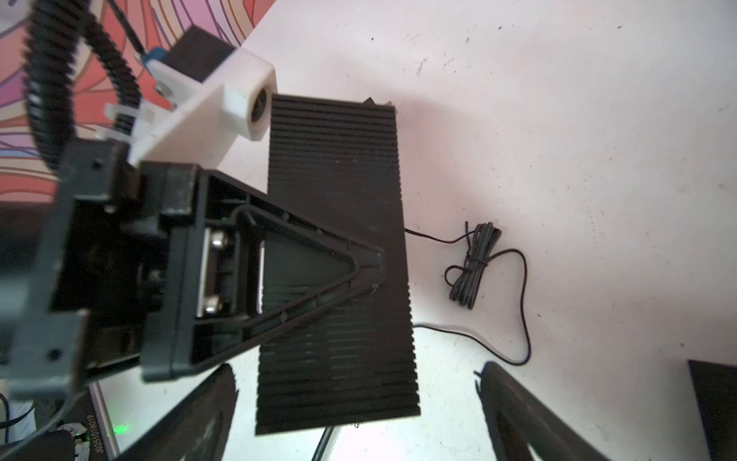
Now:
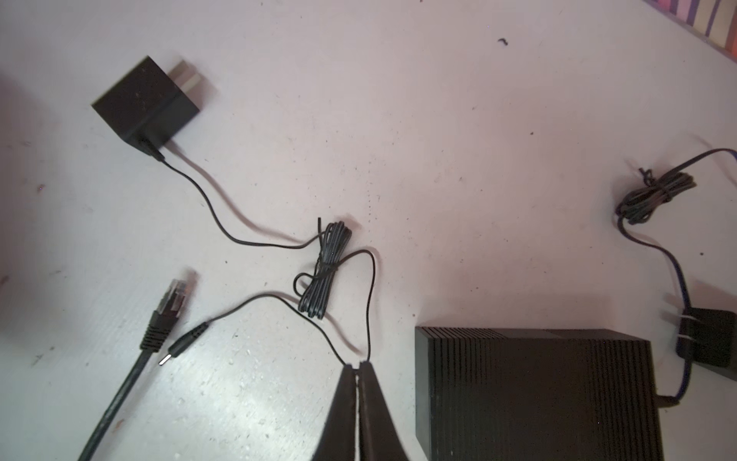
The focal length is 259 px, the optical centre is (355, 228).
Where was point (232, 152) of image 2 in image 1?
[441, 184]
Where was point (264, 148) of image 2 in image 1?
[469, 178]
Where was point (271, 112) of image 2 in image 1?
[472, 149]
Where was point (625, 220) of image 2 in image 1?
out of view
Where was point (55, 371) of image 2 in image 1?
hidden
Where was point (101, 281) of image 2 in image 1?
hidden
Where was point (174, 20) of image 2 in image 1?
[388, 99]
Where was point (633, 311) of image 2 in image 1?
out of view
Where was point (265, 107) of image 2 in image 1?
[466, 146]
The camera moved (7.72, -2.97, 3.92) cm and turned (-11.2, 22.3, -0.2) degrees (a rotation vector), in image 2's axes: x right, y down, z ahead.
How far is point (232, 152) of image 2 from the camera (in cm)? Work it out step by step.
In image 1: (441, 184)
Lens distortion: small
Without the rotation = (441, 184) rotated by (11.2, -22.3, 0.2) degrees = (339, 133)
Parallax in x = 339 - 232 = 107 px
Pixels from centre = 339 - 355 = -16 px
Depth = (focal length * move right - pixels from centre * move ahead) / parallax = (259 * 7.72 - (-16) * 3.92) / 107 = (1999.48 - (-62.72)) / 107 = 2062.2 / 107 = 19.3 cm
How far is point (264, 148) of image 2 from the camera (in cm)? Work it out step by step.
In image 1: (469, 178)
Lens distortion: small
Without the rotation = (469, 178) rotated by (11.2, -22.3, 0.2) degrees = (365, 129)
Parallax in x = 365 - 264 = 101 px
Pixels from centre = 365 - 355 = 10 px
Depth = (focal length * move right - pixels from centre * move ahead) / parallax = (259 * 7.72 - 10 * 3.92) / 101 = (1999.48 - 39.2) / 101 = 1960.28 / 101 = 19.4 cm
